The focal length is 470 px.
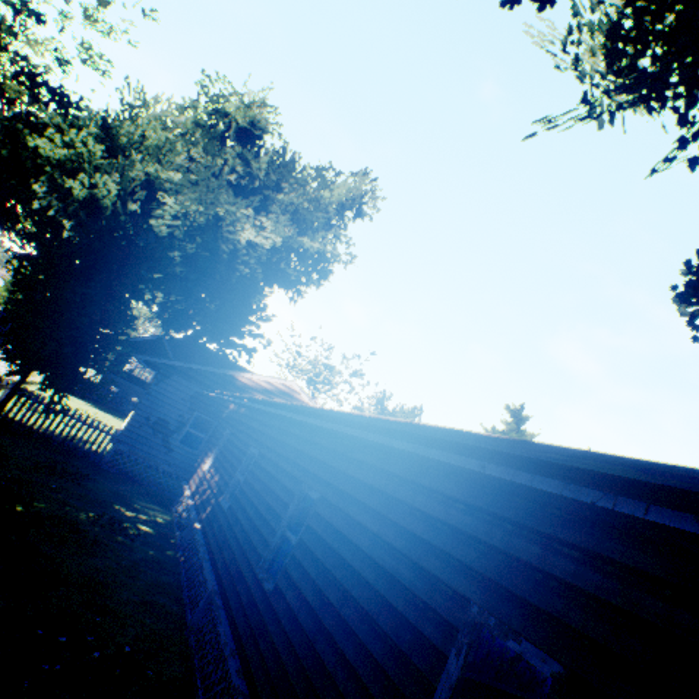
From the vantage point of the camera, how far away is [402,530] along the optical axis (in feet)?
16.9

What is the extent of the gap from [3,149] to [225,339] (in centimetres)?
1851

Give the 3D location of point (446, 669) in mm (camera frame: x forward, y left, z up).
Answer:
(3652, -775, -2526)

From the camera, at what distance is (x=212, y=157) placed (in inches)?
1508

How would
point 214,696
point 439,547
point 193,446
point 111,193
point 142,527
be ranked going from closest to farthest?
point 439,547, point 214,696, point 142,527, point 193,446, point 111,193

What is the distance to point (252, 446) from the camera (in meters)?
13.0

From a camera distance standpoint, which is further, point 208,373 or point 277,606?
point 208,373

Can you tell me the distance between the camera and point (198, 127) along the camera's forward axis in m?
43.0

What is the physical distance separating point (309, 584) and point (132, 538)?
8885 mm

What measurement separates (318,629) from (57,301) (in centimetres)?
1239

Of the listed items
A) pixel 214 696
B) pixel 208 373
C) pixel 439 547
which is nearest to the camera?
pixel 439 547

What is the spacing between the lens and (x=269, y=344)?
37126 millimetres

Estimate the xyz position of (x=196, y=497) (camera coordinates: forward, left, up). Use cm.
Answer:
(1566, 487, -479)

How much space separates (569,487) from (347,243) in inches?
1411

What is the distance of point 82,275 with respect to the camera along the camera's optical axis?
13967 mm

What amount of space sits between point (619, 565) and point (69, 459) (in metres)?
19.9

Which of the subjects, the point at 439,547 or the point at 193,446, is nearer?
the point at 439,547

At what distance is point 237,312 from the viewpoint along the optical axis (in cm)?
3688

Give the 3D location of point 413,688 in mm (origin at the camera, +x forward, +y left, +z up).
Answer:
(3865, -536, -2812)

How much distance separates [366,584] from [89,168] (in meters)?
34.1

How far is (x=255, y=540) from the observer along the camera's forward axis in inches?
352

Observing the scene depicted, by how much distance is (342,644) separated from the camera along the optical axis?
5.00 m

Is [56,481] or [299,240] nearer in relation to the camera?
[56,481]
